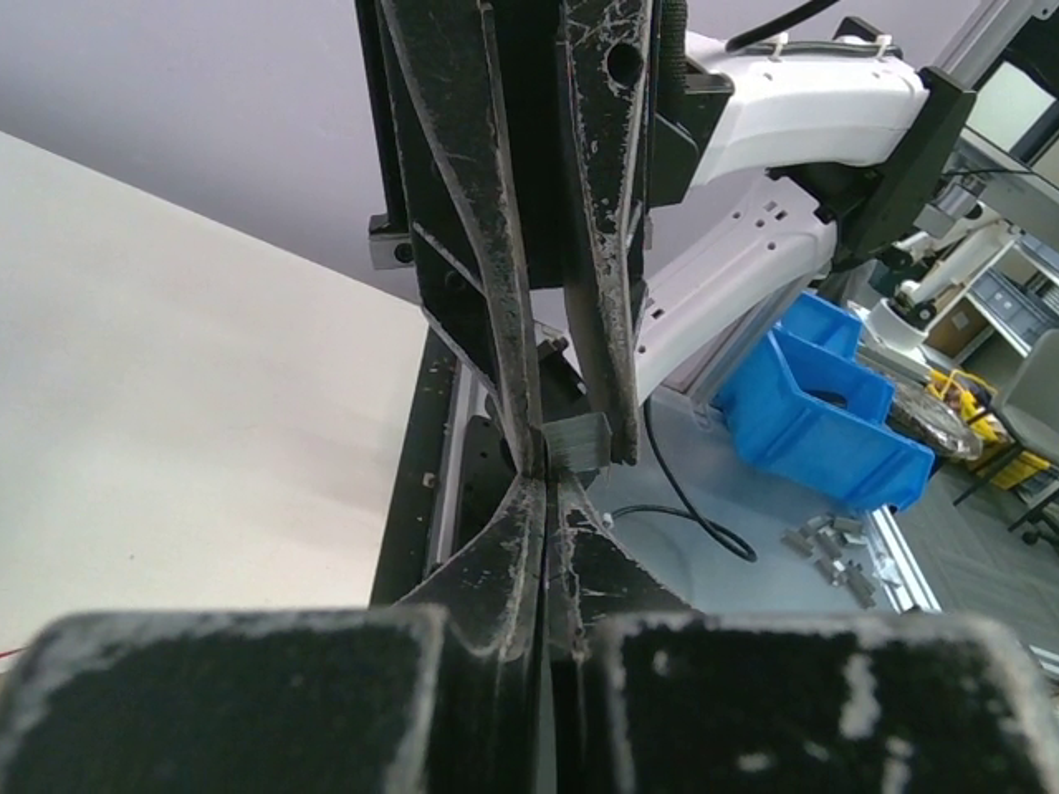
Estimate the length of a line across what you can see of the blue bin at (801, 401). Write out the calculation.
Real span ≈ 24.8 cm
Edge pixels: (757, 349), (884, 504)
Span in the image = √((884 − 757)² + (504 − 349)²) = 200 px
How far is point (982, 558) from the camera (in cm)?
323.0
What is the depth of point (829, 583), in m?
0.73
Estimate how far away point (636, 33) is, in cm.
14.7
